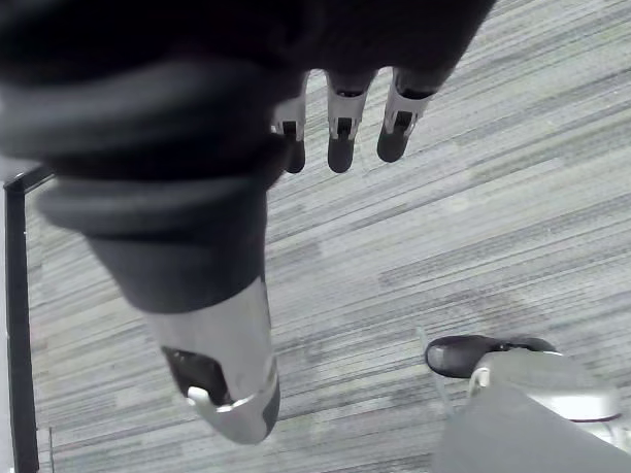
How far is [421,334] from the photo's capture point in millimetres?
563

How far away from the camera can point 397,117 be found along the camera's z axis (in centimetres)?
14.0

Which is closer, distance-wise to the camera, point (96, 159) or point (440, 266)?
point (96, 159)

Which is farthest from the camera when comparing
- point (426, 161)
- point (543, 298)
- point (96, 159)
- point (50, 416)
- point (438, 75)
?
point (50, 416)

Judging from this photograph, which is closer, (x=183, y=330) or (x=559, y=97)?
(x=183, y=330)

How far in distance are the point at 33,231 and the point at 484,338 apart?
1255mm

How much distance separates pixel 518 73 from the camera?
61.8 cm

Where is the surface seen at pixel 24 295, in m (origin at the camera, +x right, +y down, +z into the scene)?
(-0.838, 0.169, 0.849)

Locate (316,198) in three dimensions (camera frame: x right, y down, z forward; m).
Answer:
(0.000, -0.083, 0.678)

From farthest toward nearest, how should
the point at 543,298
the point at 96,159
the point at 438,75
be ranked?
the point at 543,298, the point at 438,75, the point at 96,159

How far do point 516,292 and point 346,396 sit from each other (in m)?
0.352

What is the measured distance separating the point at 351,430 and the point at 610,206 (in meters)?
0.589

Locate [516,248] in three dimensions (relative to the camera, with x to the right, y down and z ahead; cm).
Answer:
(35.0, 2.2, 55.5)

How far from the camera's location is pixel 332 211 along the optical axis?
25.97 inches

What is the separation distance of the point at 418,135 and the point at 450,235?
0.216 metres

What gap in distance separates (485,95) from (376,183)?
0.266 m

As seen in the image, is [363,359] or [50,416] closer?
[363,359]

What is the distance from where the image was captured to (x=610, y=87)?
0.568m

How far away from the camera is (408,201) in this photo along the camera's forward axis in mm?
623

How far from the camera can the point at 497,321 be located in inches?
21.22

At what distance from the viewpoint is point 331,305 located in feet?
2.031

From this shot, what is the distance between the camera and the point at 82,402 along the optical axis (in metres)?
0.765

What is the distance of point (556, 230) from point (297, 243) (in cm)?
46.8
